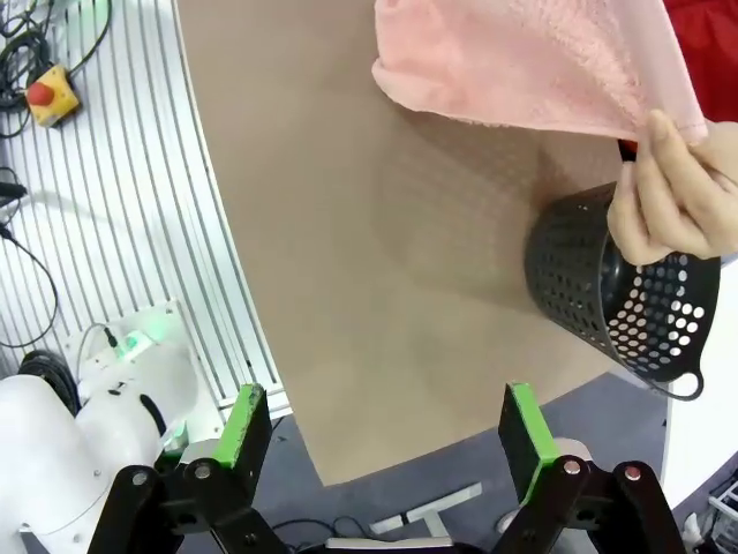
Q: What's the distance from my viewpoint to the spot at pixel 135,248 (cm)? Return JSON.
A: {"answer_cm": 59}
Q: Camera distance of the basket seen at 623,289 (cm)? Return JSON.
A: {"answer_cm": 57}
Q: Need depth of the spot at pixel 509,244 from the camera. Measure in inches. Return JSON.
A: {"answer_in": 22}
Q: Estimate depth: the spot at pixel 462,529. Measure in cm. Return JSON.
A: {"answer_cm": 165}
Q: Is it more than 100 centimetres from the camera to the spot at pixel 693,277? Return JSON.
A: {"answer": false}
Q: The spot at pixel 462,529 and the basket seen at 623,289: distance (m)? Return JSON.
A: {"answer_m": 1.54}
